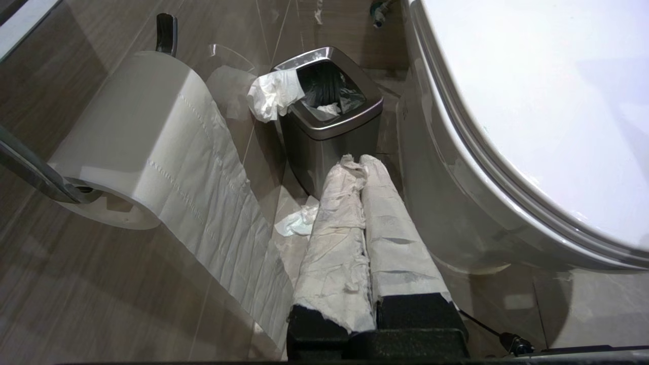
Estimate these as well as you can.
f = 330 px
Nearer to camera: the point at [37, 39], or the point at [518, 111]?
the point at [37, 39]
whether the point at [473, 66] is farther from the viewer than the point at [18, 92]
yes
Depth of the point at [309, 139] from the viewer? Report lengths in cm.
67.8 centimeters
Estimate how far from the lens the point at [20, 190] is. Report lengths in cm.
20.7 centimeters
